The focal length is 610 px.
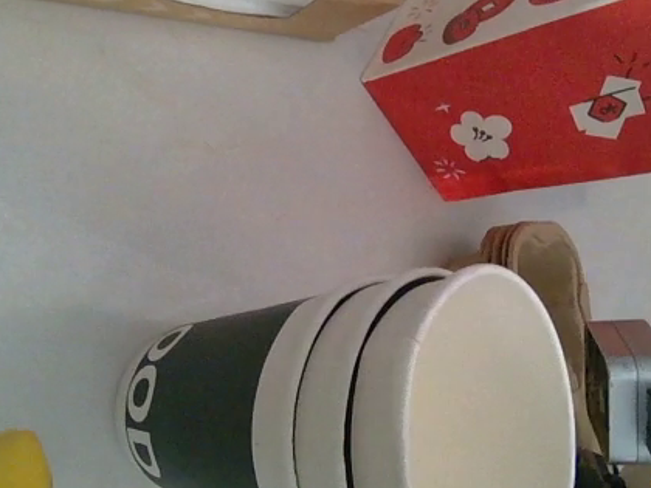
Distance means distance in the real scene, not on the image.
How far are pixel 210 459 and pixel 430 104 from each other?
0.25m

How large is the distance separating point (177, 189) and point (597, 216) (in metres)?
0.52

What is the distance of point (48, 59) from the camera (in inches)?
8.89

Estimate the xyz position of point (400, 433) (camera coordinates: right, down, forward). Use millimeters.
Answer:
(15, 38, 122)

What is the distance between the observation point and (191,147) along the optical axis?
268mm

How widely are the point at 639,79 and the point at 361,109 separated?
149 mm

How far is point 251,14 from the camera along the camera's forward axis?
0.910 feet

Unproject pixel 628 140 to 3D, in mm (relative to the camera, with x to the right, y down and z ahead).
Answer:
(162, -56, 320)

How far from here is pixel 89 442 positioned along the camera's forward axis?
0.22m

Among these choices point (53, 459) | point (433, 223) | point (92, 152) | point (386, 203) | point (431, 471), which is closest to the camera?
point (431, 471)

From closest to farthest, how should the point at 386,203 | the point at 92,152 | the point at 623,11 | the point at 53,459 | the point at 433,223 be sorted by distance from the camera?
1. the point at 53,459
2. the point at 92,152
3. the point at 623,11
4. the point at 386,203
5. the point at 433,223

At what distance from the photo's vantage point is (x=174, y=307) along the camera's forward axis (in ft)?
0.83

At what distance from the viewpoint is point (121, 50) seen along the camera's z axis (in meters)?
0.25

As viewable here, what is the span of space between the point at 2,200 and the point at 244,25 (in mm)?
140

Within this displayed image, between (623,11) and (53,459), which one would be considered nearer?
(53,459)

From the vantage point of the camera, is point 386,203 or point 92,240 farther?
point 386,203

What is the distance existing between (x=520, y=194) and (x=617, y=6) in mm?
246

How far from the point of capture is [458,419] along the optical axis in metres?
0.16

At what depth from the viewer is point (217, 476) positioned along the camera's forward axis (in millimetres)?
167

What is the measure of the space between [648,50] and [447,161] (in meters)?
0.13

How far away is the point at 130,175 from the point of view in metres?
0.24

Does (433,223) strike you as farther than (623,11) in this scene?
Yes

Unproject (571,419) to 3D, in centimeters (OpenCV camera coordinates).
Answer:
(7.2, 5.2, 17.8)
